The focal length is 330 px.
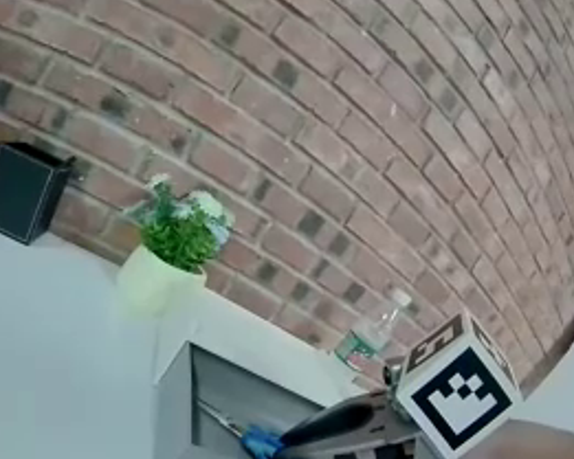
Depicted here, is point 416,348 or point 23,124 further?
point 23,124

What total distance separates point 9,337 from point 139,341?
15.5 centimetres

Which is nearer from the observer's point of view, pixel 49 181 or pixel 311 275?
pixel 49 181

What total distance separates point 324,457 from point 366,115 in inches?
21.31

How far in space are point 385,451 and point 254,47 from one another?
0.54 metres

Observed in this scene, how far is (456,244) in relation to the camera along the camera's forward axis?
0.77 meters

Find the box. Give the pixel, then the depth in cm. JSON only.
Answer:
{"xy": [218, 418], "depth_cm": 29.4}

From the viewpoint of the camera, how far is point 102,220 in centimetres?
48.4

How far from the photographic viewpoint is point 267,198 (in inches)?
22.90

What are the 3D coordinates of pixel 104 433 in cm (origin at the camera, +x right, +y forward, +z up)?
(-13.3, 19.1, -15.3)

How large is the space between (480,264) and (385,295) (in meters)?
0.28

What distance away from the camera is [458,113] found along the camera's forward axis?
0.68 meters

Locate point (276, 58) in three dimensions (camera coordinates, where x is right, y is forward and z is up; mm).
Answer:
(-7, 528, 268)

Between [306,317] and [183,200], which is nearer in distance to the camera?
[183,200]

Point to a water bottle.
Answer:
(368, 339)

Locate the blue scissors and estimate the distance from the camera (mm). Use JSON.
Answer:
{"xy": [256, 451], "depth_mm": 260}

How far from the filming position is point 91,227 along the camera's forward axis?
47.8cm

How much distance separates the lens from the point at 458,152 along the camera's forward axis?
2.302 ft

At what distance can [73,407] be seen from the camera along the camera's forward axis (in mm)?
193

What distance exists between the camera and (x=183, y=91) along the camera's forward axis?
489mm
